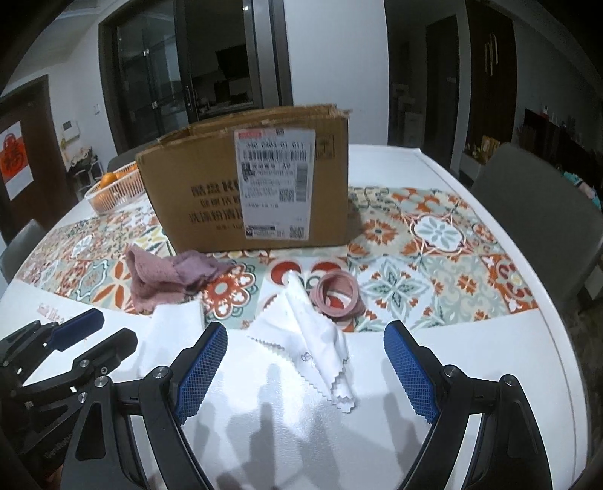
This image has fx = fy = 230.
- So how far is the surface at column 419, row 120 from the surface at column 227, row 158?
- ~358.3 cm.
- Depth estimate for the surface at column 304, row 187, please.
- ~22.3 cm.
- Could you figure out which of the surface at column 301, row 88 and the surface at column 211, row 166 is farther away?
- The surface at column 301, row 88.
